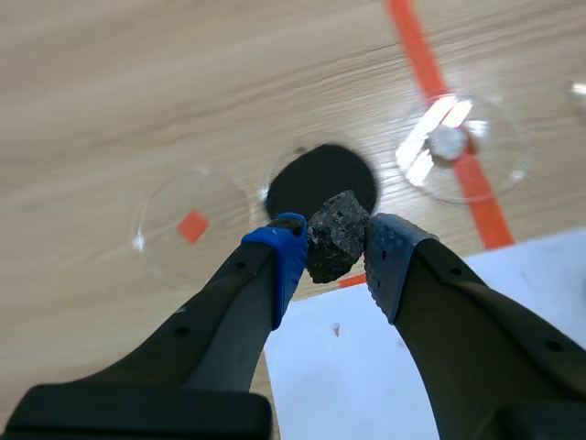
Operator: In this image, is the spot at x=508, y=314 over 3.8 cm away from the camera? (yes/no)
Robot: yes
Operator: Need depth of the round black-filled dish from the camera. A rough figure will do.
Robot: approximately 26 cm
Operator: Find the pale wood-grain bench. Give the pixel, then the depth in centimetres.
Robot: x=138, y=101, 31 cm
